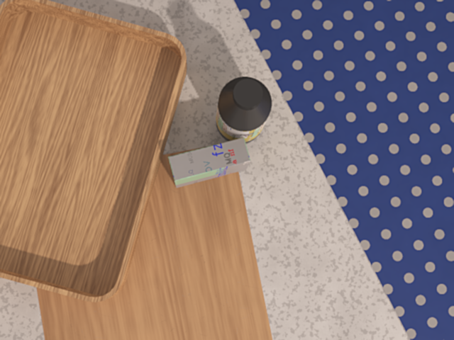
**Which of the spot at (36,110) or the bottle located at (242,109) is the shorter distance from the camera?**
the bottle located at (242,109)

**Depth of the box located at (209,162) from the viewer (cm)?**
74.0 cm

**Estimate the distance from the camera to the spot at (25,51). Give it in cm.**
81.5 cm

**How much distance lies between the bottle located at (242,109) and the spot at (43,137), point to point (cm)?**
26.0 cm

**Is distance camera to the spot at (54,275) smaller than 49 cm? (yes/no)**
no

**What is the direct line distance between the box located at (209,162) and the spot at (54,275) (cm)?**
22.7 cm

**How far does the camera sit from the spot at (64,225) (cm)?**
79.0 cm

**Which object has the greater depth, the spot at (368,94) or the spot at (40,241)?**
the spot at (368,94)

